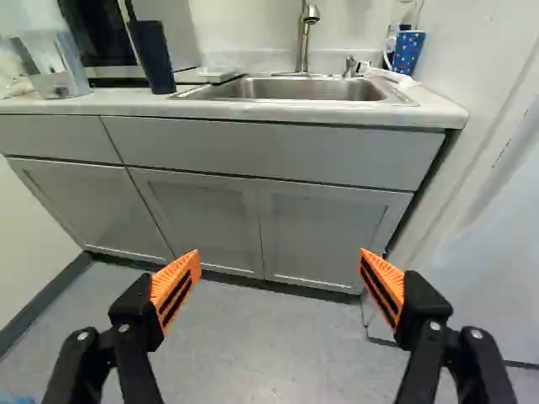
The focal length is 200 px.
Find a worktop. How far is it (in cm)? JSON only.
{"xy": [85, 103], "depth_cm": 54.3}
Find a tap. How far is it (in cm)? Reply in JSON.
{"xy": [304, 34], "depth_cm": 73.5}
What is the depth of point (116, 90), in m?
0.650
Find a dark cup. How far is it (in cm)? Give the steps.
Location: (153, 55)
Edges: (139, 59), (168, 52)
Size in the image = √((168 - 139)² + (59 - 52)²) = 30 px
Physical size ≈ 7.7 cm
Depth = focal length × physical size / size in the image = 200 × 7.7 / 30 = 51.3 cm
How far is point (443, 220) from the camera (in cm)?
46.5
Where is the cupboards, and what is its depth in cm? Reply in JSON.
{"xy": [194, 211], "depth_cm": 76.0}
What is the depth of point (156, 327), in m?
0.118
